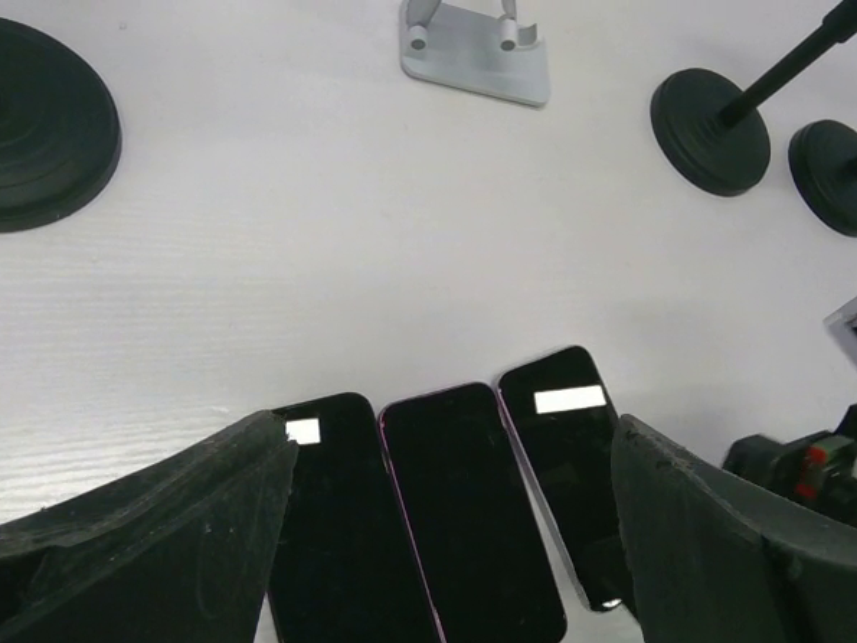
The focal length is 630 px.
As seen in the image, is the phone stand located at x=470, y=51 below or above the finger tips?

above

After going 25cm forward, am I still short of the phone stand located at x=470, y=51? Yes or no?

yes

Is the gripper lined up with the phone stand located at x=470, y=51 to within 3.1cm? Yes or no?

no

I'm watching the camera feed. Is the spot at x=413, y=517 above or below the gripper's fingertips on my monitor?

below

